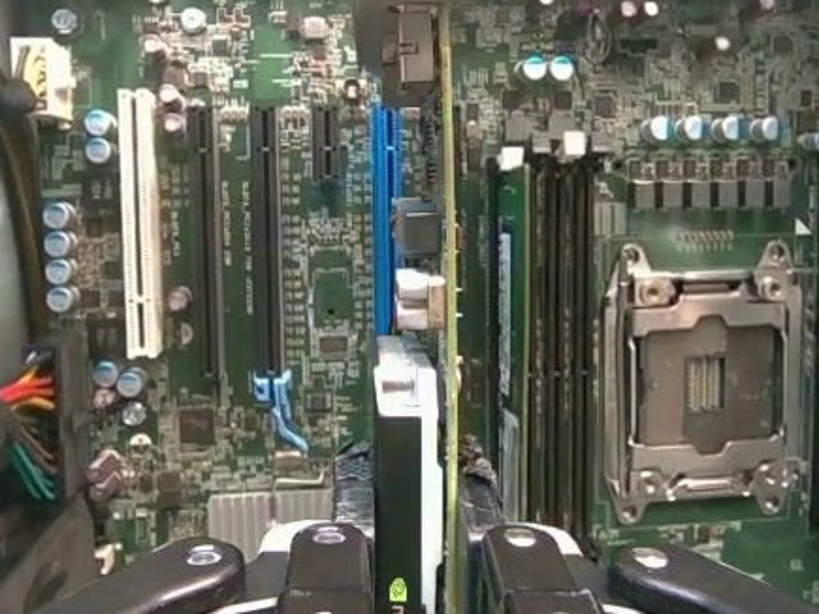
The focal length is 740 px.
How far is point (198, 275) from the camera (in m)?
0.25
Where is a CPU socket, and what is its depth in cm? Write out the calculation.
Pixel: (701, 345)
Edge pixels: (700, 271), (703, 497)
Size in the image = √((703 - 700)² + (497 - 271)²) = 226 px
True size ≈ 8.3 cm
Depth = focal length × true size / size in the image = 740 × 8.3 / 226 = 27.2 cm
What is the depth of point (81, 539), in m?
0.22
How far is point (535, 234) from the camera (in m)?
0.26
